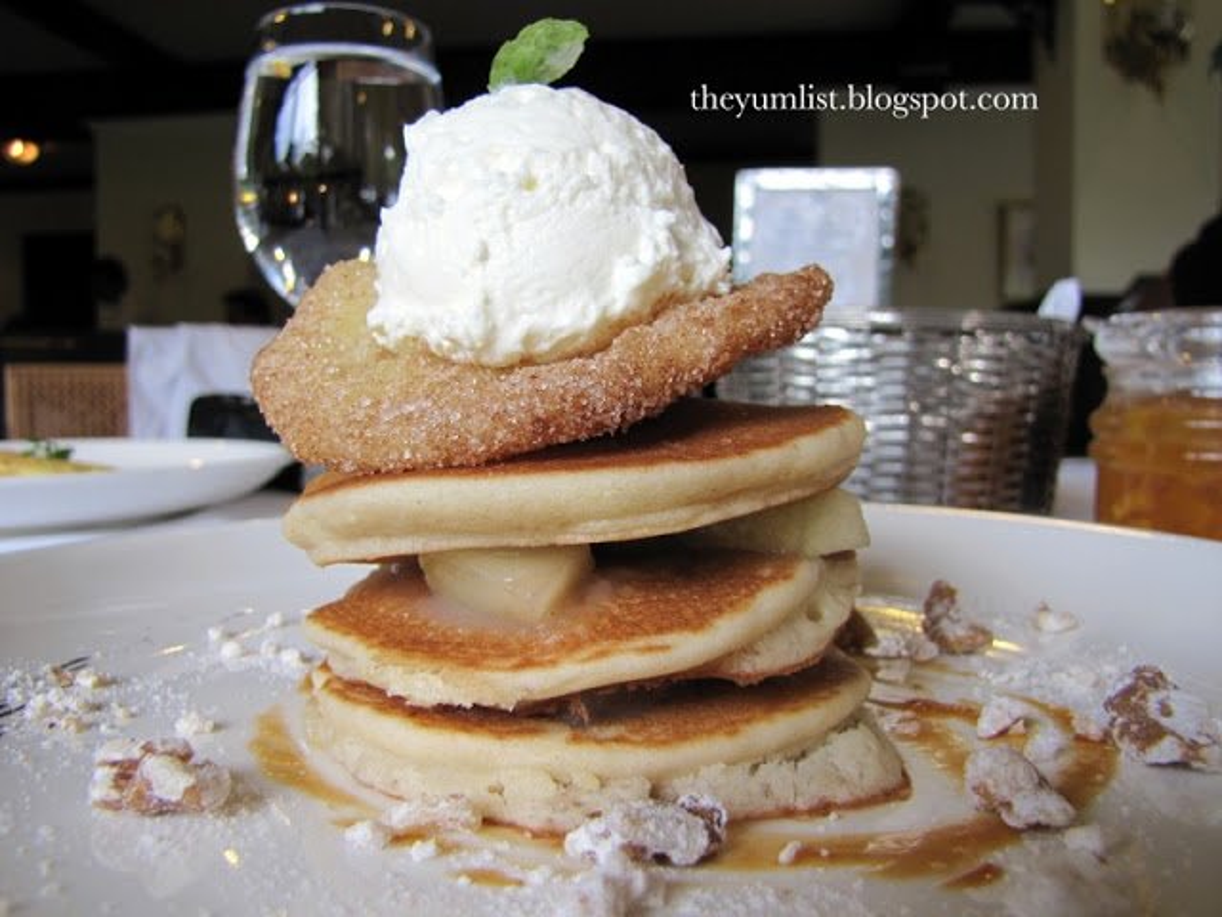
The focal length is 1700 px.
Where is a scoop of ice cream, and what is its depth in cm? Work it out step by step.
Location: (537, 232)
Edge pixels: (377, 258), (694, 205)
Size in the image = sqrt((694 - 377)^2 + (258 - 205)^2) = 321 px
Physical size ≈ 5.5 cm
Depth = focal length * physical size / size in the image = 1700 * 5.5 / 321 = 29.1 cm
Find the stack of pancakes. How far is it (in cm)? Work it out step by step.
Location: (621, 633)
Edge pixels: (317, 610), (839, 627)
Size in the image = sqrt((839 - 317)^2 + (627 - 610)^2) = 522 px
Physical size ≈ 8.5 cm
Depth = focal length * physical size / size in the image = 1700 * 8.5 / 522 = 27.7 cm
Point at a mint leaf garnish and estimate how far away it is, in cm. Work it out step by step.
Location: (539, 52)
Edge pixels: (489, 79), (587, 29)
Size in the image = sqrt((587 - 489)^2 + (79 - 29)^2) = 110 px
Physical size ≈ 2.0 cm
Depth = focal length * physical size / size in the image = 1700 * 2.0 / 110 = 30.9 cm
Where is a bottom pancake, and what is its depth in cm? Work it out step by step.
Location: (621, 749)
Edge pixels: (312, 744), (890, 749)
Size in the image = sqrt((890 - 312)^2 + (749 - 744)^2) = 578 px
Physical size ≈ 9.4 cm
Depth = focal length * physical size / size in the image = 1700 * 9.4 / 578 = 27.6 cm
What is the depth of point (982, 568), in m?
0.383
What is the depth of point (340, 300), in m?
0.332
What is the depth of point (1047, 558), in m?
0.375
